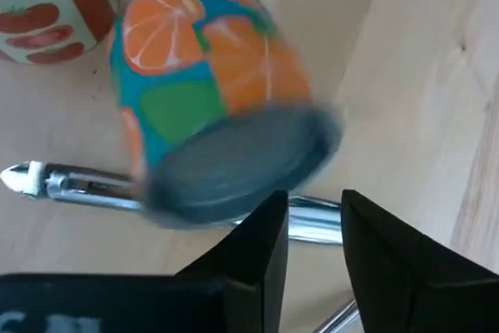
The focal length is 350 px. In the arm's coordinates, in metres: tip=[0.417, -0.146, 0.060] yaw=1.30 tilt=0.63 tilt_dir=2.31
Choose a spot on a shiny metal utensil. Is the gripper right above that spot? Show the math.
Shiny metal utensil: at (74, 184)
Going straight down, the gripper lands at: (259, 203)
Gap right in the image: about -0.076 m
Gap up in the image: about 0.007 m
Image right, in the arm's axes = (cos(yaw), sin(yaw)) = (cos(1.30), sin(1.30)) = (0.267, 0.964)
Image up, in the arm's axes = (-sin(yaw), cos(yaw)) = (-0.964, 0.267)
Move = gap right * image right + gap up * image up = -0.076 * (0.267, 0.964) + 0.007 * (-0.964, 0.267) = (-0.027, -0.071) m
Goal = tip + move = (0.417, -0.146) + (-0.027, -0.071) = (0.390, -0.217) m
Length of the move = sqrt((-0.027)^2 + (-0.071)^2) = 0.076 m
Lined up (within 0.02 m)? 0.076 >= 0.02, so no
